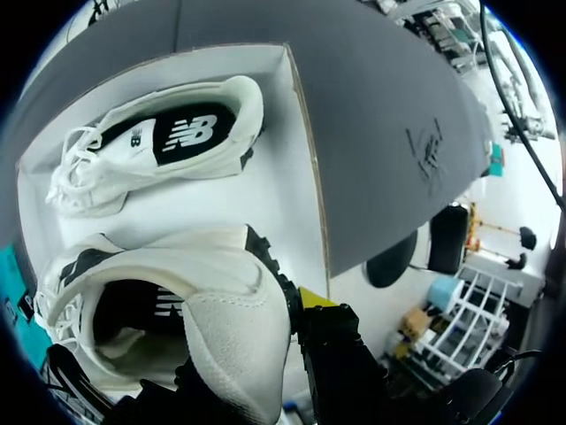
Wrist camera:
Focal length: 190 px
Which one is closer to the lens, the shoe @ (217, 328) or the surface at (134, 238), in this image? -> the shoe @ (217, 328)
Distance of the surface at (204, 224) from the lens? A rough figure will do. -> ~200 mm
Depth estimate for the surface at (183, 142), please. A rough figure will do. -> ~154 mm
